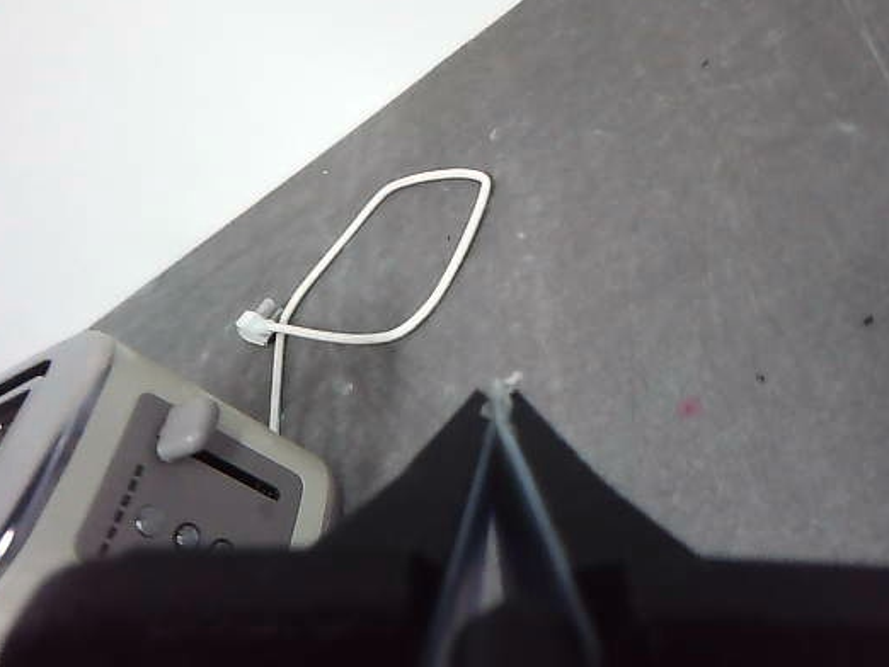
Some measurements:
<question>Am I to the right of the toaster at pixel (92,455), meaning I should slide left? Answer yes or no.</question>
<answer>Yes</answer>
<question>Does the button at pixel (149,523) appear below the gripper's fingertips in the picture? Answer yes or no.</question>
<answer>Yes</answer>
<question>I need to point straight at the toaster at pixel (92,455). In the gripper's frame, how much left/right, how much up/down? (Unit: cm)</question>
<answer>Left: 18.4 centimeters, down: 13.3 centimeters</answer>
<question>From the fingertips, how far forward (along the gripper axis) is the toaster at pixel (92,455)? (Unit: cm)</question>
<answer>Approximately 17.2 centimeters</answer>
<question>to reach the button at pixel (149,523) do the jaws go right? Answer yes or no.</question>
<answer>No</answer>
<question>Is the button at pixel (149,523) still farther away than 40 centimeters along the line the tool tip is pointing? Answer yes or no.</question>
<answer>No</answer>
